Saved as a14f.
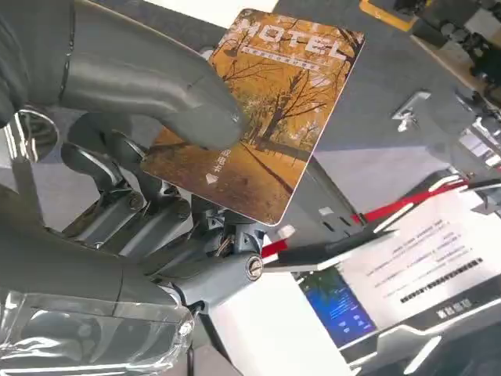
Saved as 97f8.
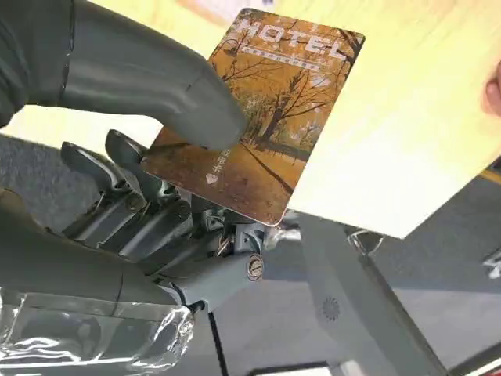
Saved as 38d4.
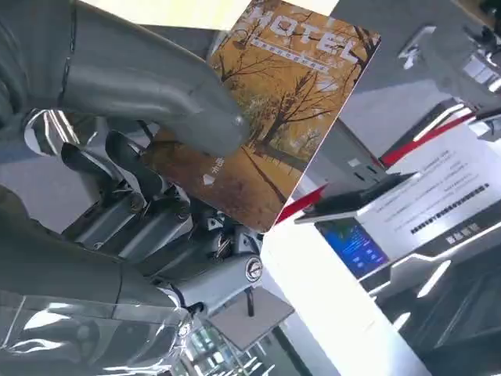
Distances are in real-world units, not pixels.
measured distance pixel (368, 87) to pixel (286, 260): 6.2ft.
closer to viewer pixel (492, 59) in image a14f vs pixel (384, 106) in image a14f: Pixel (492, 59) in image a14f.
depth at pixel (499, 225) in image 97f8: 8.3ft.
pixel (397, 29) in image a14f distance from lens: 6.9ft.
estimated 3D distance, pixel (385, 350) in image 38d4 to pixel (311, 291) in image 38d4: 2.9ft.
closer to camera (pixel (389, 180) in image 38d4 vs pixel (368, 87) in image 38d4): Pixel (389, 180) in image 38d4.
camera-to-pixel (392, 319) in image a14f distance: 19.1ft.
